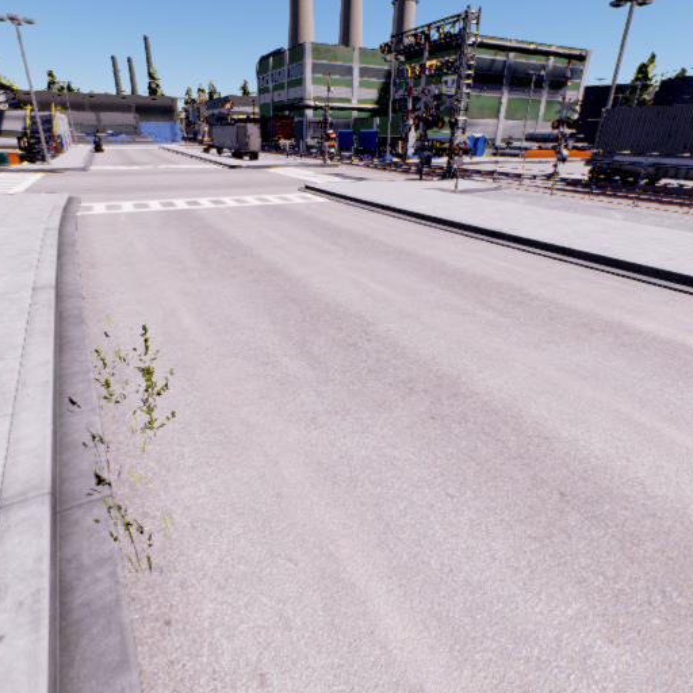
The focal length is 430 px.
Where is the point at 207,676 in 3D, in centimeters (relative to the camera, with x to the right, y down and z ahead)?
(-80, 188, 256)

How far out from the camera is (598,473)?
4.19m

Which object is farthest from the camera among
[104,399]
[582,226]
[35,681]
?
[582,226]

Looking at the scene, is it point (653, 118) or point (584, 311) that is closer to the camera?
point (584, 311)

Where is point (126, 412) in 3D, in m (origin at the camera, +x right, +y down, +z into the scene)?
(-2.45, 0.72, 4.75)

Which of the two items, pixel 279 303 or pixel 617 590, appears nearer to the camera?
pixel 617 590

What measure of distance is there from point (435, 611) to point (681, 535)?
7.10 ft

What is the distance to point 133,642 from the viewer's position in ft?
8.66

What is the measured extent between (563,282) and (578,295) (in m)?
0.87

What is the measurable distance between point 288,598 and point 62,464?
8.03 ft

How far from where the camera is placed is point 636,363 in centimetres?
619

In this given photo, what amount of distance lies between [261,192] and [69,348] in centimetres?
1811

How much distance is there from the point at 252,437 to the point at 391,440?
4.67ft

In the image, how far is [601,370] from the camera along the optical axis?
5.98m

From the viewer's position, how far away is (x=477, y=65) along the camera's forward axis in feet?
191

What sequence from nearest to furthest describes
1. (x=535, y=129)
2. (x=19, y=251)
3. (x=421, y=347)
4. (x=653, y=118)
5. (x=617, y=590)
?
(x=617, y=590)
(x=421, y=347)
(x=19, y=251)
(x=653, y=118)
(x=535, y=129)

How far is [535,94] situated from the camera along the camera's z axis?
211 ft

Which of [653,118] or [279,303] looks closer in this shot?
[279,303]

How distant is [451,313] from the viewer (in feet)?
25.1

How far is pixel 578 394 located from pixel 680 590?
254cm

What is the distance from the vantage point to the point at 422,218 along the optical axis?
609 inches

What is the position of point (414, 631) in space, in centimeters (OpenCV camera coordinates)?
(42, 178, 284)

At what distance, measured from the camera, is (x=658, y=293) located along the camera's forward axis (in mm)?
8967
